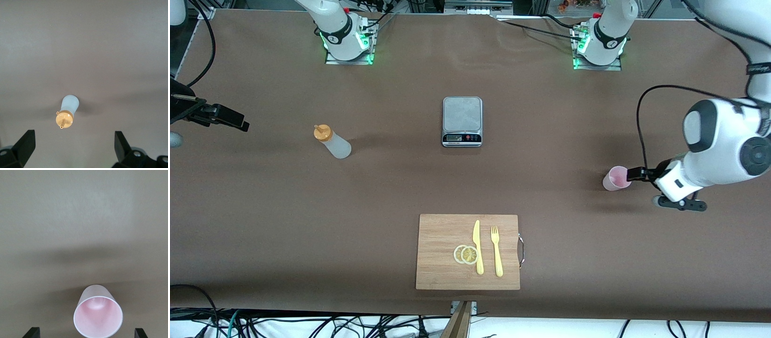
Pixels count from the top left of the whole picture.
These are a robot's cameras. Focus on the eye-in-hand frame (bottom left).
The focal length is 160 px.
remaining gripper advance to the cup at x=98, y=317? about 143 mm
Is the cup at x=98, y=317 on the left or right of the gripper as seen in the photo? right
